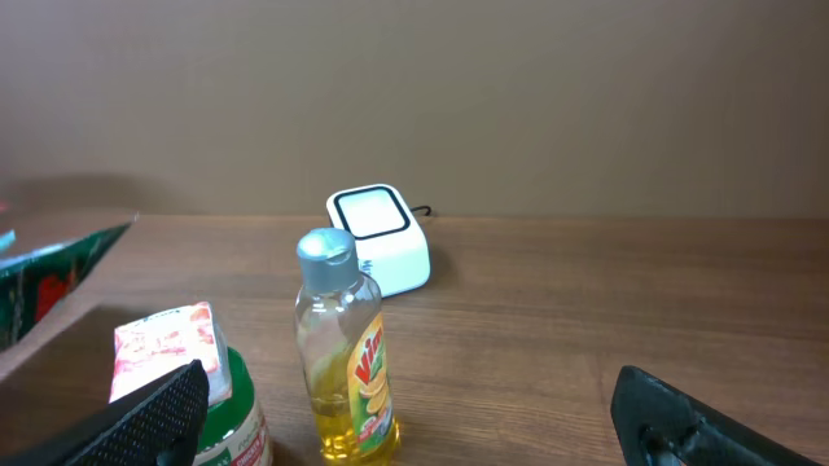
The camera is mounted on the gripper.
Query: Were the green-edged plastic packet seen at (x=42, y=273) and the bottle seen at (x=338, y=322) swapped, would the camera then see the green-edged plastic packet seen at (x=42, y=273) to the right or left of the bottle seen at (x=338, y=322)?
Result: right
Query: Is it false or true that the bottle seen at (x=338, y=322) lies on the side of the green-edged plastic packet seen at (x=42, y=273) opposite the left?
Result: true
